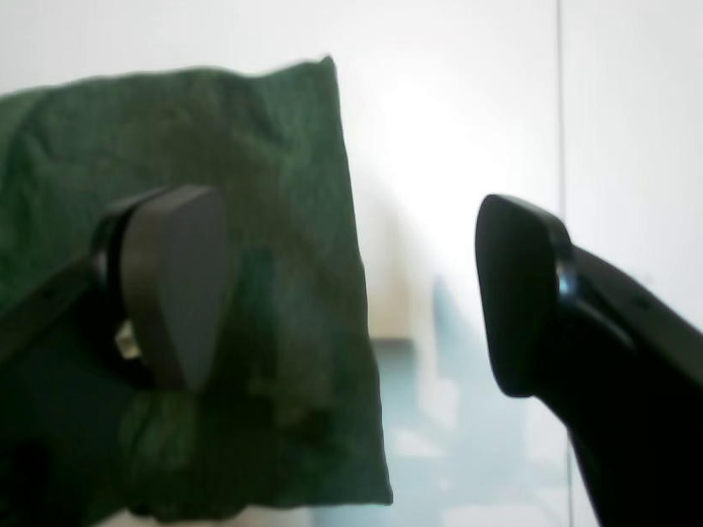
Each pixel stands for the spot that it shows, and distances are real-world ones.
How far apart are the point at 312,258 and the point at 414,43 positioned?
10.2 centimetres

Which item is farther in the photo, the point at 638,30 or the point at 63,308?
the point at 638,30

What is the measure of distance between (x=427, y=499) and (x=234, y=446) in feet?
0.31

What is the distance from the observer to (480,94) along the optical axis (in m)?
0.20

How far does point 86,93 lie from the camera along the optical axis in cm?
20.9

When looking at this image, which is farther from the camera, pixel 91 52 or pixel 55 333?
pixel 91 52

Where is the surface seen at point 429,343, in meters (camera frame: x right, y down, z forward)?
(0.035, 0.036, 0.210)

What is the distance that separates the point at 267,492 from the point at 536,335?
7.25 inches

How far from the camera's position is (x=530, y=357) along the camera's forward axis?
80 millimetres

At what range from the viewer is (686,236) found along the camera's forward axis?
19.9 centimetres

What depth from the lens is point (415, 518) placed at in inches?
8.70

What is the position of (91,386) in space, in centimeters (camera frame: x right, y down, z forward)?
(-4.1, 1.9, 7.2)

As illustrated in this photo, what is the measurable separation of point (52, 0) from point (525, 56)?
21.2cm

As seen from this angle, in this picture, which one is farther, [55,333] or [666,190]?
[666,190]

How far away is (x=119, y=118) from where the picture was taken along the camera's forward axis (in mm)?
200

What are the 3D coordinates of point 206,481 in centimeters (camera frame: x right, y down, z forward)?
(-6.8, 10.3, 21.7)

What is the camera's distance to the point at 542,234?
0.08 metres

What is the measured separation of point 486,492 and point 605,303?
0.18m

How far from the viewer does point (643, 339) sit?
61 mm

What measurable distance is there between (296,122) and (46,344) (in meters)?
0.16

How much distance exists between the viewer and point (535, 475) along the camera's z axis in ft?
0.70
